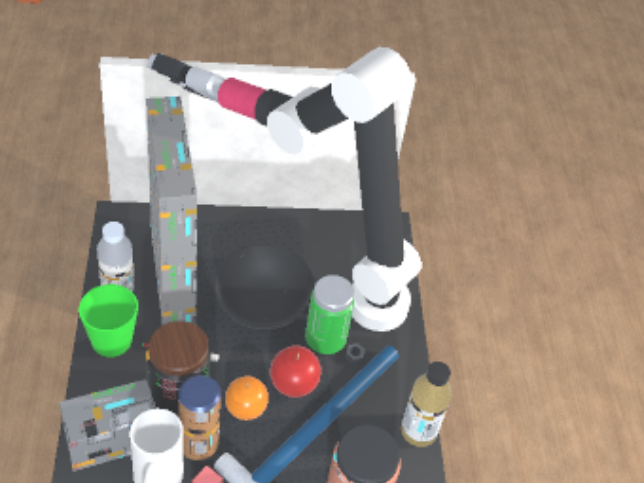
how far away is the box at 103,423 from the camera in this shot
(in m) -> 1.27 m
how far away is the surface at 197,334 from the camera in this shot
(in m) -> 1.30 m
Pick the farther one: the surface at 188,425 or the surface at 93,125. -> the surface at 93,125
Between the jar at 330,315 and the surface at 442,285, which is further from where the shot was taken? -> the surface at 442,285
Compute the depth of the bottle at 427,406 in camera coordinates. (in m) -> 1.30 m
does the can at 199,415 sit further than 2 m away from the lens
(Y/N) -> N
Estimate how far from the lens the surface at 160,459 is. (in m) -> 1.21 m
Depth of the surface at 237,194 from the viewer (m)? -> 1.89 m
